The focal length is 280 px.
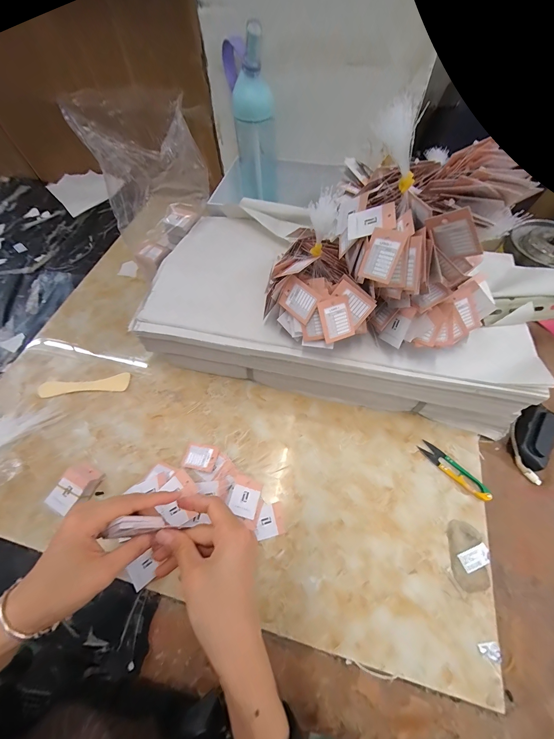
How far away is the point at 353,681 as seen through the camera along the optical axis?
0.984 ft

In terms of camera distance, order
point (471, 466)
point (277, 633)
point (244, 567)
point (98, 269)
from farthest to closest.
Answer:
point (98, 269) > point (471, 466) > point (277, 633) > point (244, 567)

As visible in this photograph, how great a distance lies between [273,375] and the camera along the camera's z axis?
1.424 feet

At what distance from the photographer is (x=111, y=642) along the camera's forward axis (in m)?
0.328

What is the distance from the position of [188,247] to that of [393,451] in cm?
47.2

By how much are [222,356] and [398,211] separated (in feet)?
0.954

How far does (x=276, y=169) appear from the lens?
2.009ft

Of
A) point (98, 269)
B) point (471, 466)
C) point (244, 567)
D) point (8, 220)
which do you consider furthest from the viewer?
point (8, 220)

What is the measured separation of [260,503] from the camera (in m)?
0.384

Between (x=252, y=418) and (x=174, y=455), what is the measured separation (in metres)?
0.130

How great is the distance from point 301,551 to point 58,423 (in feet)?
1.386

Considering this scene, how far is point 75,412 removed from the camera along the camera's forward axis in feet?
1.499

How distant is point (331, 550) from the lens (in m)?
0.359

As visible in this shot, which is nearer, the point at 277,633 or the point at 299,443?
the point at 277,633

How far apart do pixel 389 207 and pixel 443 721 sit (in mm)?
541

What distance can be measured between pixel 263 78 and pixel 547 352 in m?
0.723

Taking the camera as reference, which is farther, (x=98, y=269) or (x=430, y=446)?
(x=98, y=269)

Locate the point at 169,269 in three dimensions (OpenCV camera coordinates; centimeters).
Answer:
(-18.0, -16.7, 46.4)

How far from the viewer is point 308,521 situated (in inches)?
14.75

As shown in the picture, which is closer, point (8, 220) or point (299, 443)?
point (299, 443)

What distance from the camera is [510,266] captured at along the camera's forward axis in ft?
1.454

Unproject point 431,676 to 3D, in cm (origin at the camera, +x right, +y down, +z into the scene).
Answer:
(16.7, 33.1, 29.9)

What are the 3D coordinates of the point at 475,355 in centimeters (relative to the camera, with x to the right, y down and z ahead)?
(25.6, -1.8, 35.7)
